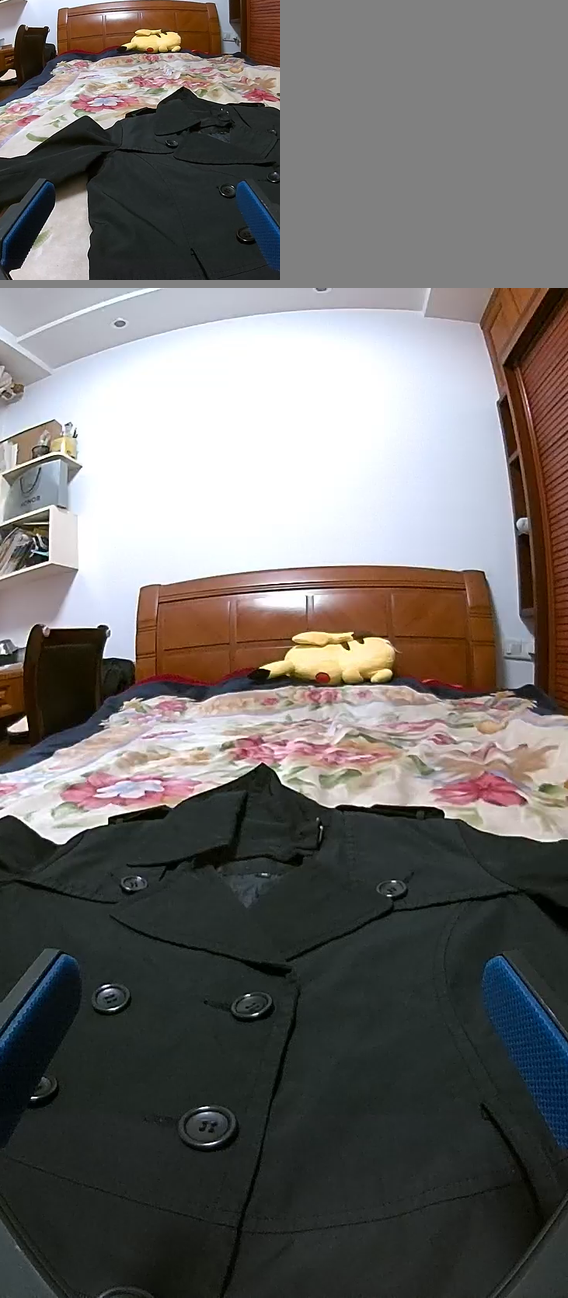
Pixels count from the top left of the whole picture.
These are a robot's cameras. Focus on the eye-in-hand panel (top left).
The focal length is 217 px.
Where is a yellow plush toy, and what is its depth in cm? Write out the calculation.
Location: (154, 42)
Endpoints: (129, 40), (181, 40)
Span in pixels = 181 − 129 = 52 px
Physical span ≈ 39.6 cm
Depth = focal length × physical span / span in pixels = 217 × 39.6 / 52 = 165.3 cm
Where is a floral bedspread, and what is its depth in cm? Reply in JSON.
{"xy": [115, 82], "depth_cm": 90.6}
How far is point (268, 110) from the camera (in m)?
0.456
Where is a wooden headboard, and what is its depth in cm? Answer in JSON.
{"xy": [140, 26], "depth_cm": 168.6}
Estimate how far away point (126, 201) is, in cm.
23.3
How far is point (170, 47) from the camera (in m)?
1.548
